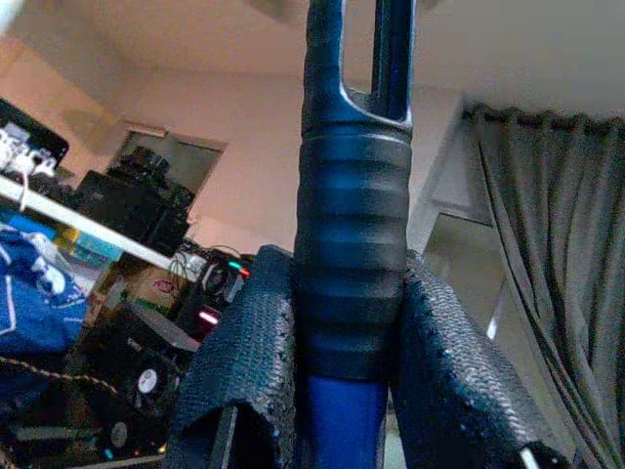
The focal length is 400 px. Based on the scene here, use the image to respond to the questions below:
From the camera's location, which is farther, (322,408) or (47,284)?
(47,284)

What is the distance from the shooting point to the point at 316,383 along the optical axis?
0.077 m

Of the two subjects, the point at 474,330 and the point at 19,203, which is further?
the point at 19,203

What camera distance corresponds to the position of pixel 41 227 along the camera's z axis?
3.295 feet

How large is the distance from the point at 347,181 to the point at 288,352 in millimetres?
33

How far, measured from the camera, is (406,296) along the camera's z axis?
7.7 centimetres

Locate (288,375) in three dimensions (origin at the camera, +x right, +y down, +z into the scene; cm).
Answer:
(-0.4, 2.2, 5.9)

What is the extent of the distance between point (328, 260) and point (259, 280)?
0.047 ft

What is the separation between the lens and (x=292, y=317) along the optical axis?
70 mm

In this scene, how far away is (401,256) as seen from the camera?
0.258ft

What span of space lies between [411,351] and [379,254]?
1.8cm

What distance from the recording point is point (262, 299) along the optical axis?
0.232ft

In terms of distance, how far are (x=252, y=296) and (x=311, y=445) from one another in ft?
0.106

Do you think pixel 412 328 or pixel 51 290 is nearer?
pixel 412 328

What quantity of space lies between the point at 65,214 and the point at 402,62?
1124 millimetres

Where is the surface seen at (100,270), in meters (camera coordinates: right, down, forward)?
(-0.620, 0.124, 1.150)

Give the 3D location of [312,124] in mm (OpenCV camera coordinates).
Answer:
(0, -20, 78)

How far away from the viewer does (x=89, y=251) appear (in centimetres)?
107.8

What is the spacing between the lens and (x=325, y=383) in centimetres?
7.6

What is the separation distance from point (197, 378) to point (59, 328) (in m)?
1.032

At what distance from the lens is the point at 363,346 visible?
7.5cm
